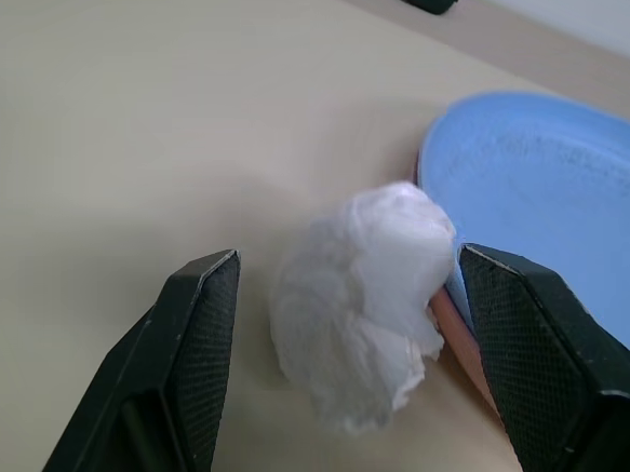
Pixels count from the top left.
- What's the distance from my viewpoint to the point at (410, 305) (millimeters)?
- ~92 mm
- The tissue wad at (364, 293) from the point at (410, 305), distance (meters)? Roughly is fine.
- ~0.01 m
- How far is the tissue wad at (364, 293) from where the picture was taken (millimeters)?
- ~93 mm
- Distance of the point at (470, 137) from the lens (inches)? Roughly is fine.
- ~8 in
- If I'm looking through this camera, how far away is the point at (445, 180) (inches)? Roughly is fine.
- ~8 in
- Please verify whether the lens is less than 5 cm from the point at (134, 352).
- No
